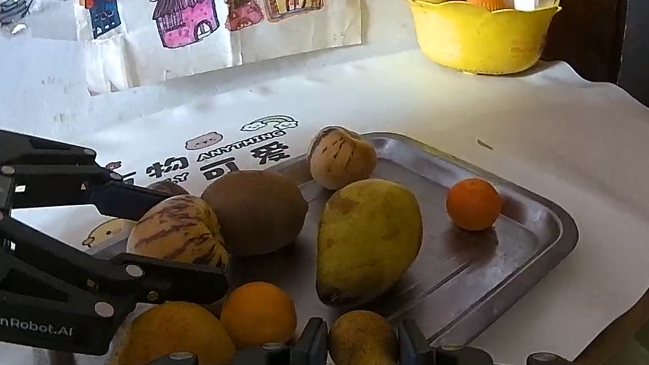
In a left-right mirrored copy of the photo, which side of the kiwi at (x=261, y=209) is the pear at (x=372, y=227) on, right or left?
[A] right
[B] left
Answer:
B
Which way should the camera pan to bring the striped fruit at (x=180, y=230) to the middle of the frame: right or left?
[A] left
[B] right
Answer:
A
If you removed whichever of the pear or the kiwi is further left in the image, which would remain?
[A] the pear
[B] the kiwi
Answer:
A
